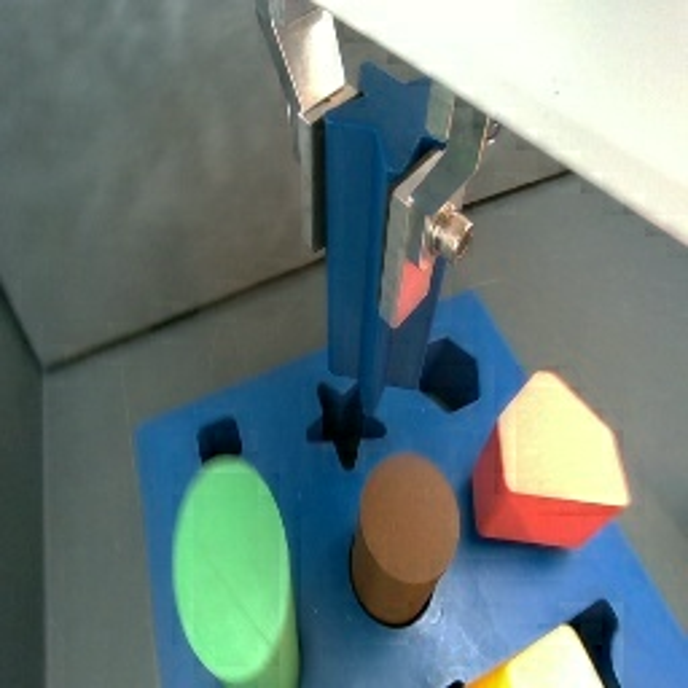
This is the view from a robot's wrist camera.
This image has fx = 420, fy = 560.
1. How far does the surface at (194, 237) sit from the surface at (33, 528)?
18.2 cm
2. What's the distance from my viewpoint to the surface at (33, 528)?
25.2 cm
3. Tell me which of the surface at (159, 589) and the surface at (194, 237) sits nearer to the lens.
The surface at (159, 589)
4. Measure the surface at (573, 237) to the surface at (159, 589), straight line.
41.2 cm
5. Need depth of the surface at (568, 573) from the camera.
20.9 cm
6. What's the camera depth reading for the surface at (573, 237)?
40.6 cm
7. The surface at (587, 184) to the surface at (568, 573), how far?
35.6 cm
